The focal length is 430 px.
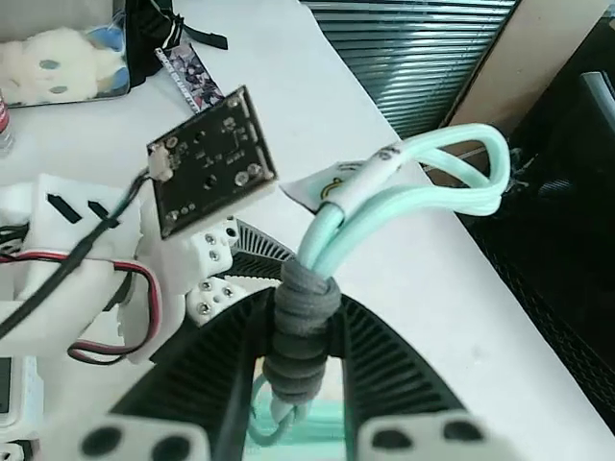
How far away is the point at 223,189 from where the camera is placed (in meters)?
0.15

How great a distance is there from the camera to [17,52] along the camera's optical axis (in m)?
0.41

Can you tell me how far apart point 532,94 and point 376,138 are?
94.5 centimetres

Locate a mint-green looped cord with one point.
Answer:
(423, 177)

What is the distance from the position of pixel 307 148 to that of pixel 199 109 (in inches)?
5.40

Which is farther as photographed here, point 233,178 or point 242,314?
point 233,178

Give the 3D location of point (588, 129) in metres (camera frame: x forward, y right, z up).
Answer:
(0.512, 0.320, 0.120)

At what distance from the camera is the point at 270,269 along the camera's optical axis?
9.34 inches

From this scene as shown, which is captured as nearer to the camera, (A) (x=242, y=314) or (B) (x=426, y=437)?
(B) (x=426, y=437)

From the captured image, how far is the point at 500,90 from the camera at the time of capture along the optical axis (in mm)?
1172

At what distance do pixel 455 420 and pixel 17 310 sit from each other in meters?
0.15

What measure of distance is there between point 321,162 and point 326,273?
43.3 cm

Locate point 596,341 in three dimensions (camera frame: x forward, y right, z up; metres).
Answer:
(0.622, 0.400, -0.158)

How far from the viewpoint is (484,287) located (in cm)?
52.6

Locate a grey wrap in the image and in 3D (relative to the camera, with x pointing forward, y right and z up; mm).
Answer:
[303,331], at (125, -4, -29)

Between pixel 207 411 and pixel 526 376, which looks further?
pixel 526 376

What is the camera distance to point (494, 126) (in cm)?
133.9

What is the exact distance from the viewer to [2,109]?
0.41m

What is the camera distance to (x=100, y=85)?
467 mm
